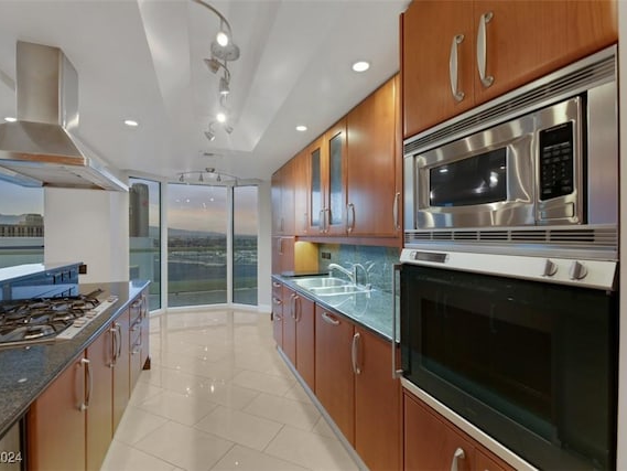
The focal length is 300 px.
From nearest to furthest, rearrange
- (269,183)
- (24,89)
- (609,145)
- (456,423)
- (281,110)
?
(609,145), (456,423), (24,89), (281,110), (269,183)

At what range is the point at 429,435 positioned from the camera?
1177mm

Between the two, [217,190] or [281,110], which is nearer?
[281,110]

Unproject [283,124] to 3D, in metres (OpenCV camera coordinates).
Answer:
(-0.27, -0.99, 2.71)

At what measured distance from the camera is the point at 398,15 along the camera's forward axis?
4.52ft

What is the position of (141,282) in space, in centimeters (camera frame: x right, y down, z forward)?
(-188, 52, 333)

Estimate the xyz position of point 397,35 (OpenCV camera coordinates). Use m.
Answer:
(0.41, -0.99, 1.51)

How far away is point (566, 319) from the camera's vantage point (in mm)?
731

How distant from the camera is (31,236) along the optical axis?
3684 mm

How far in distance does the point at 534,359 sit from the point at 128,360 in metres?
2.72

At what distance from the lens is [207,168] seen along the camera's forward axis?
4.59 m

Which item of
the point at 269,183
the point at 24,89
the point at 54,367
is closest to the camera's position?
the point at 54,367

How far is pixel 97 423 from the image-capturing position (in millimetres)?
1714

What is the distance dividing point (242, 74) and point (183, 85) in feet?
1.52

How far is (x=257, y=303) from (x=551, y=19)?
5566mm

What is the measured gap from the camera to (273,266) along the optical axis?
4881 millimetres

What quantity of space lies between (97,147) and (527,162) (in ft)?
13.6

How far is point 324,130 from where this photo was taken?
2.86m

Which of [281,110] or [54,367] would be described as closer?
[54,367]

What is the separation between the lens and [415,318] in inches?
48.9

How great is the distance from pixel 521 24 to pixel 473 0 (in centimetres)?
25

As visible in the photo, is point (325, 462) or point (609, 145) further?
point (325, 462)

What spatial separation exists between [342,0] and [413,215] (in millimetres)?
971
